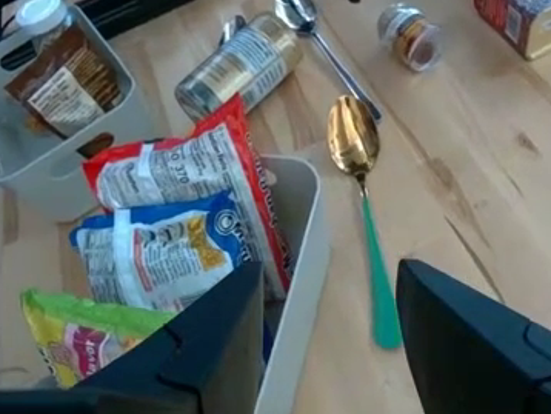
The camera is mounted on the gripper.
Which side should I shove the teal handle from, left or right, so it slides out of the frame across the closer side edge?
Left.

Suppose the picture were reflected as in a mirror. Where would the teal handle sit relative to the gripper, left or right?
Left.

